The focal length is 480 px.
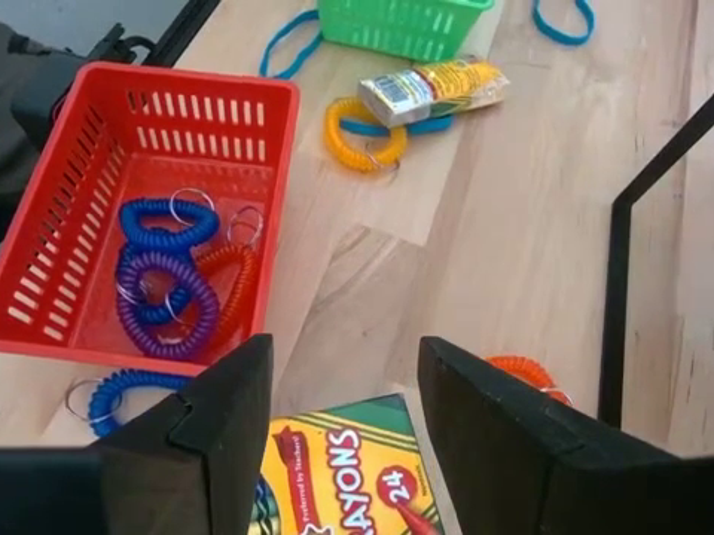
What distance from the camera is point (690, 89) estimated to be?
0.354m

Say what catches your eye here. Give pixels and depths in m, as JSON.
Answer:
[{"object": "crumpled glossy yellow-and-green packet", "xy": [433, 91], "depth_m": 0.290}]

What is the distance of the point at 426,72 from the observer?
295mm

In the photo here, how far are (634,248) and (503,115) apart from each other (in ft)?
0.375

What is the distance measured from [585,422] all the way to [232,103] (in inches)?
9.14

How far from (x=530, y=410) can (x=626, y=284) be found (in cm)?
24.4

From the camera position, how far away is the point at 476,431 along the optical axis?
8.0 cm

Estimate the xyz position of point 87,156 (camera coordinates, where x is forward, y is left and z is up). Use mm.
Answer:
(236, 140, 57)

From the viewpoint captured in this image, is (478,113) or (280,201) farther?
(478,113)

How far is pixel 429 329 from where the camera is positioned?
0.840 ft

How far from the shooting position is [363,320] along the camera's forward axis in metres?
0.253

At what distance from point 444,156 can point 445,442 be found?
23.8 cm

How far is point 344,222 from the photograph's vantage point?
0.277 m

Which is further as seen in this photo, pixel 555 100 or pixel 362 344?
pixel 555 100

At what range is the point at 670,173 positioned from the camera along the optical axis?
0.320 meters

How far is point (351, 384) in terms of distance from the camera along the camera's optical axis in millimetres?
238

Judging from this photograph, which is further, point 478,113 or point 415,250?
point 478,113

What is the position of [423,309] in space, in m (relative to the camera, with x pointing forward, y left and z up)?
(0.260, -0.034, -0.022)
